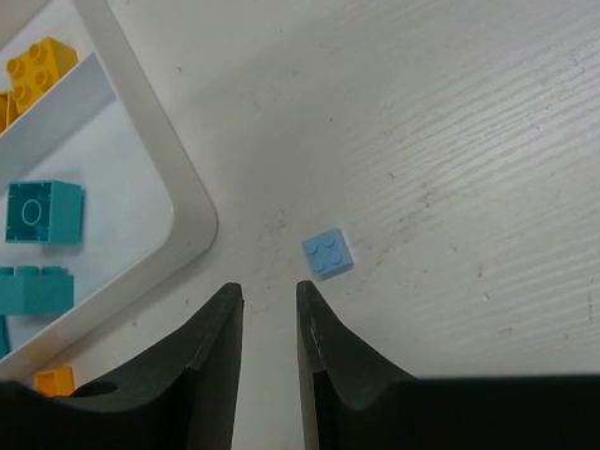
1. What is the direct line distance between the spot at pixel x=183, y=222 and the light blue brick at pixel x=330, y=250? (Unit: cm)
About 6.2 cm.
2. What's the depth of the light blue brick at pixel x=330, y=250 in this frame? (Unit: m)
About 0.206 m.
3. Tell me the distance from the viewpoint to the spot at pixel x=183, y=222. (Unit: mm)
About 207 mm.
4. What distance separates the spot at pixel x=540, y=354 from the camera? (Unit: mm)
About 185 mm.
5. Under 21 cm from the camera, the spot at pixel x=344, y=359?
Yep.
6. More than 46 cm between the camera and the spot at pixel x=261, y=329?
Nope.
